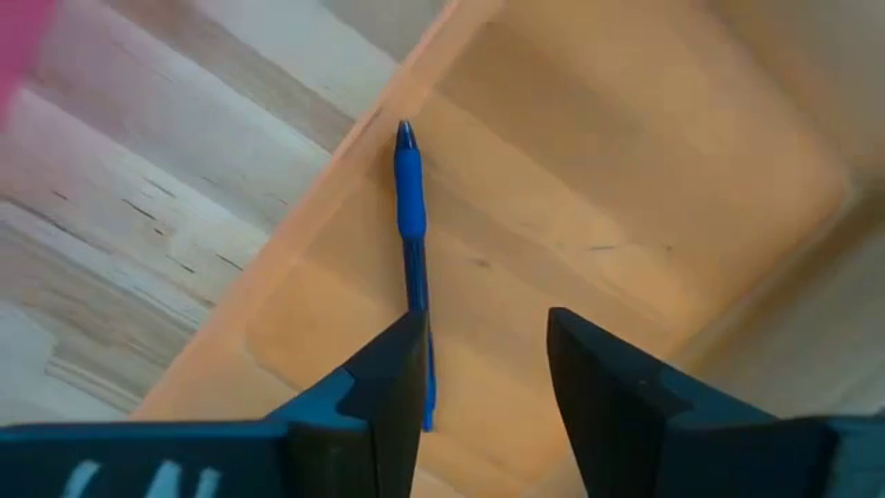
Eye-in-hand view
To reach the blue pen at (407, 157), the hand has to go left.
Only counting the approach direction, the blue pen at (407, 157) is forward of the fingertip plane by 7.8 centimetres.
The up/down move of the end effector in its own frame that lines it up with the blue pen at (407, 157) is 2.8 centimetres up.
